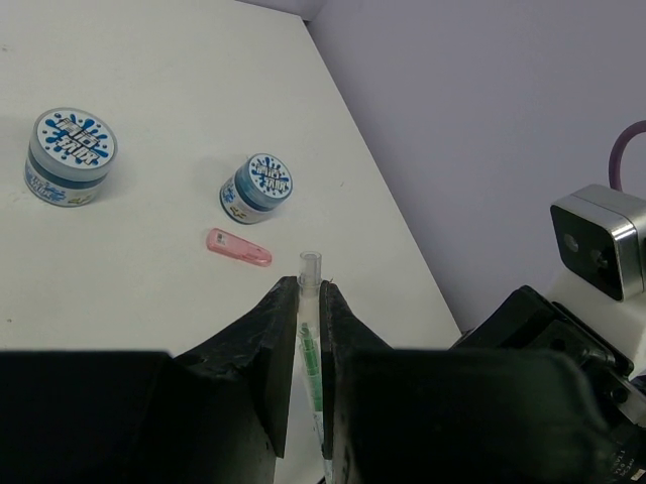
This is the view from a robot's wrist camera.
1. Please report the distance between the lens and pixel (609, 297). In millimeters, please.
175 mm
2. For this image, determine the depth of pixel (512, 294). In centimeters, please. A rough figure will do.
20 cm
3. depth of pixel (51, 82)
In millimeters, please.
415 mm
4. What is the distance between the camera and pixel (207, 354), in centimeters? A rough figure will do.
8 cm
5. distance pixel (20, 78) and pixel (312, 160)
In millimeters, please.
378 mm
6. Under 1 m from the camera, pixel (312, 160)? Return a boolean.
true
